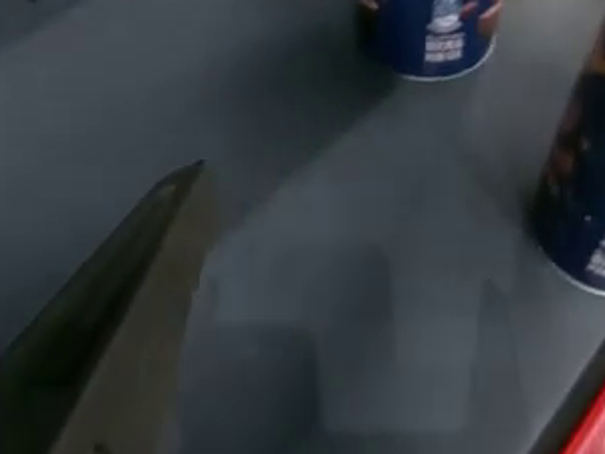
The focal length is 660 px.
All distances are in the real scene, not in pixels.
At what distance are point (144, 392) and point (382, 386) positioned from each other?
5.51 inches

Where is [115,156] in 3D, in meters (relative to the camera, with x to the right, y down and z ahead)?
(-0.076, -0.030, 0.294)

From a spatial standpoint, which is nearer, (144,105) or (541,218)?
(541,218)

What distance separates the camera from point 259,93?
30.7cm

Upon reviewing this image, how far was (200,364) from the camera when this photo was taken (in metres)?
0.239

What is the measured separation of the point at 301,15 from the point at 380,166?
0.104 m

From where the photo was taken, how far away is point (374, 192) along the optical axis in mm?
270

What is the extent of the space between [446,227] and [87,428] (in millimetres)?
193

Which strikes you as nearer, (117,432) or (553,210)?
(117,432)

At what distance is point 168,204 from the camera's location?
115 mm

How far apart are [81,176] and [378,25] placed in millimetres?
139

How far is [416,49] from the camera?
11.10 inches

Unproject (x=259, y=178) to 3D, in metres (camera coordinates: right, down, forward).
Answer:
(-0.016, -0.020, 0.281)

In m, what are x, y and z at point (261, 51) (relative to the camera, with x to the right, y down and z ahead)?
(-0.018, -0.084, 0.322)

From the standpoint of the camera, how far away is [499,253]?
0.248m

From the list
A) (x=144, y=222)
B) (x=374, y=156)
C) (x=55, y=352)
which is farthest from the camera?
(x=374, y=156)

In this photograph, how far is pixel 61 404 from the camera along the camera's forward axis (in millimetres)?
82

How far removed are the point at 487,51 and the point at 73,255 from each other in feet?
0.653

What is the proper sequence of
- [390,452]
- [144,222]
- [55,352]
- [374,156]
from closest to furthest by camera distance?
[55,352], [144,222], [390,452], [374,156]

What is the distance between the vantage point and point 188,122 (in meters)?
0.301

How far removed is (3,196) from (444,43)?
192mm

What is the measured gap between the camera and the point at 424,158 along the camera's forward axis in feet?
0.908
